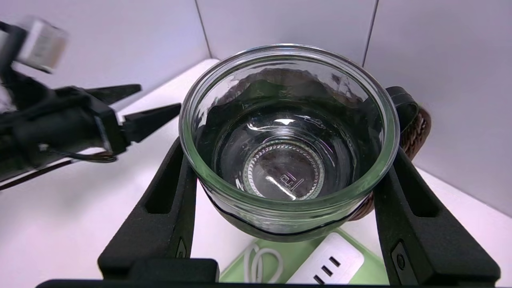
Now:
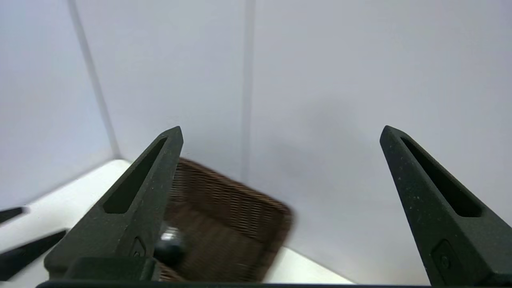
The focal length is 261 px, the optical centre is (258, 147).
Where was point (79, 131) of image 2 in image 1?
[175, 26]
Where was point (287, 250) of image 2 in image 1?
hidden
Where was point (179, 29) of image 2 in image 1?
out of view
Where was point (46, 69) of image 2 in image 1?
out of view
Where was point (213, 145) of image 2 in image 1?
[324, 32]
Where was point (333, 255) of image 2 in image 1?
[473, 175]
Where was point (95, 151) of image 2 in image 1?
[191, 49]
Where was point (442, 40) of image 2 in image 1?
out of view
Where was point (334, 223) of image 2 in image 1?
[491, 134]
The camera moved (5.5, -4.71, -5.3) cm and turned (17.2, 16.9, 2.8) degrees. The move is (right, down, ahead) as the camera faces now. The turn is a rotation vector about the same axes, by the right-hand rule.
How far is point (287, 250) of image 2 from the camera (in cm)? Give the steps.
Same point in image 1: hidden, so can't triangulate
Depth ≈ 49.6 cm
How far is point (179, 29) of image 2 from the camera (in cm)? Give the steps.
Same point in image 1: out of view, so can't triangulate
Depth ≈ 41.0 cm
